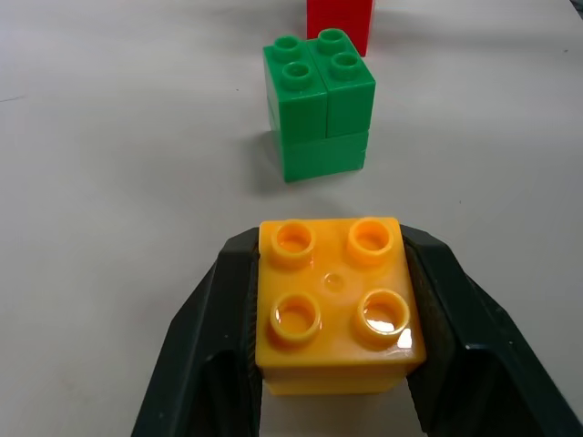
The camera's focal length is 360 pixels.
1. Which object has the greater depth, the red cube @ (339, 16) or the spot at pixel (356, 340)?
red cube @ (339, 16)
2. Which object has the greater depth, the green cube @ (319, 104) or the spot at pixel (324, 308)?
green cube @ (319, 104)
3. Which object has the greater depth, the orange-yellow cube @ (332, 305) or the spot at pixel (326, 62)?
spot at pixel (326, 62)
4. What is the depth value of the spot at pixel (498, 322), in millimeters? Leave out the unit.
60
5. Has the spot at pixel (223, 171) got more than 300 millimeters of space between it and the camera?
No.
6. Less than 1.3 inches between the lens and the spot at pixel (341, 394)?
No.
